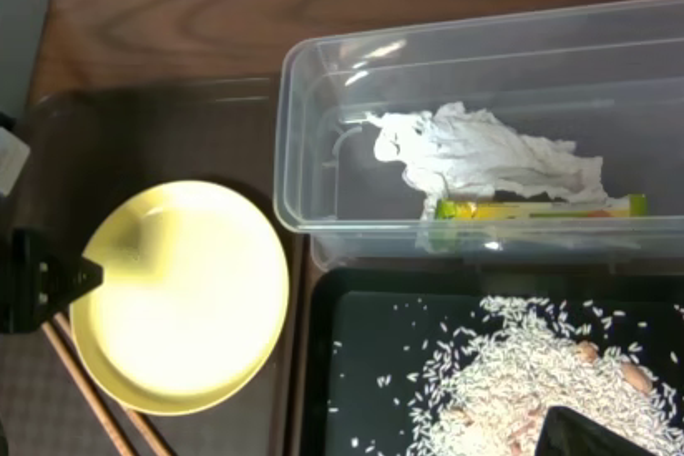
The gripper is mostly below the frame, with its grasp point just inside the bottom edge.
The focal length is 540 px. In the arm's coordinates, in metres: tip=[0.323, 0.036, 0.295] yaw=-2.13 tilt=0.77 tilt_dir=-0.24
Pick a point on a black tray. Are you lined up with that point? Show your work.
Black tray: at (352, 408)
Spot straight below the gripper: (391, 428)
Gap right in the image ≈ -0.026 m
Gap up in the image ≈ 0.013 m
Image right, in the arm's axes = (cos(yaw), sin(yaw)) = (cos(-2.13), sin(-2.13)) = (-0.531, -0.848)
Image up, in the arm's axes = (-sin(yaw), cos(yaw)) = (0.848, -0.531)
Move = gap right × image right + gap up × image up = -0.026 × (-0.531, -0.848) + 0.013 × (0.848, -0.531) = (0.025, 0.015) m
Target = tip + move = (0.323, 0.036) + (0.025, 0.015) = (0.348, 0.051) m
Distance to move = √(0.025² + 0.015²) = 0.029 m
Lined up (within 0.02 m)? 0.029 ≥ 0.02, so no
